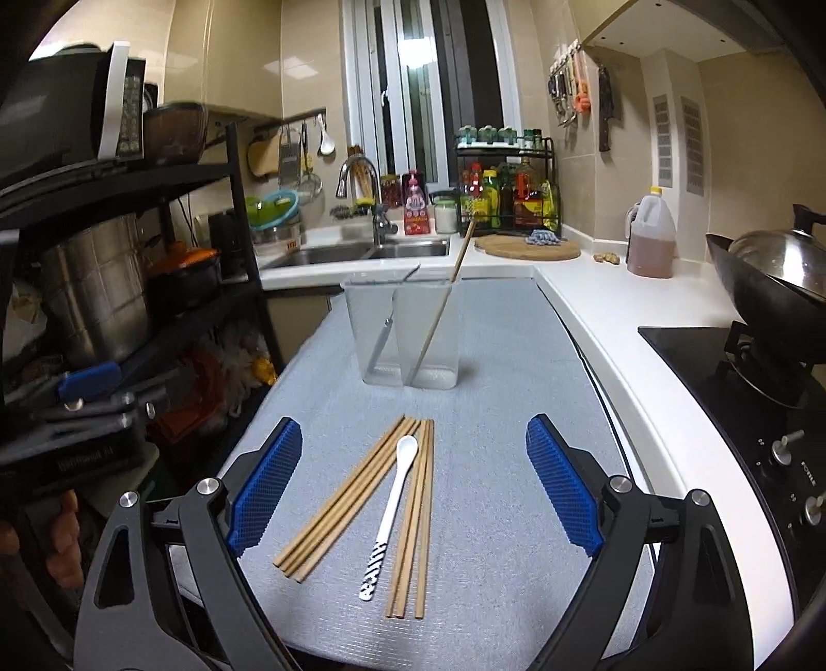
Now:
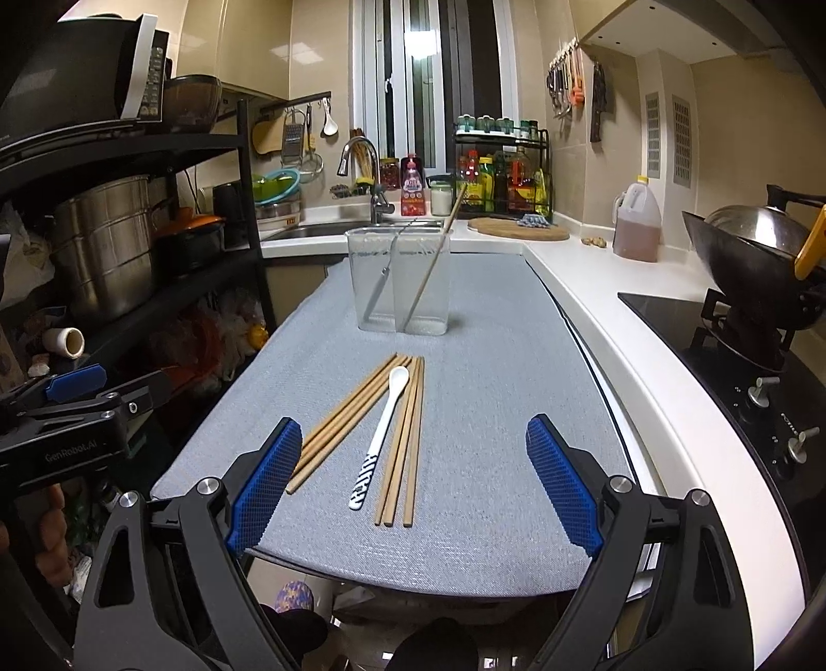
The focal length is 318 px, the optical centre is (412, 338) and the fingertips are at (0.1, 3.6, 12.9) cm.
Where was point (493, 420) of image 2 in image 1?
[508, 497]
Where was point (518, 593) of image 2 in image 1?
out of view
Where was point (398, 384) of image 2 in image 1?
[406, 456]
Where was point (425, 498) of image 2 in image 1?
[436, 589]
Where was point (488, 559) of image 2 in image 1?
[498, 648]
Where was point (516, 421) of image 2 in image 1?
[531, 493]
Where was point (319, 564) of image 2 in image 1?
[333, 653]
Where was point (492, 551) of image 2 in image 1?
[503, 640]
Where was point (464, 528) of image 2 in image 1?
[476, 618]
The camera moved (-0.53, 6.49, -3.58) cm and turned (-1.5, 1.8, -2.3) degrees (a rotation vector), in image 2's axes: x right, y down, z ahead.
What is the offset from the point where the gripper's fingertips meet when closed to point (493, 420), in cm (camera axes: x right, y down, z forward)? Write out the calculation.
In image 1: (508, 497)
Lens distortion: too large to triangulate
Depth ≈ 31.5 cm
Right of the camera ≈ 8.4 cm
Down from the camera ≈ 8.5 cm
From the fingertips = (right, down, depth) − fingertips = (8.4, 8.5, 31.5) − (0.1, 3.6, 12.9) = (8.3, 4.9, 18.6) cm
Between the fingers? no
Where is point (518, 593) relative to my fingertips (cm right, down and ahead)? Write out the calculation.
In image 1: out of view, so can't triangulate
Depth ≈ 15.6 cm
Right of the camera ≈ 7.2 cm
Down from the camera ≈ 17.5 cm
From the fingertips = (right, down, depth) − fingertips = (7.2, 17.5, 15.6) − (0.1, 3.6, 12.9) = (7.1, 13.9, 2.7) cm
Between the fingers? no
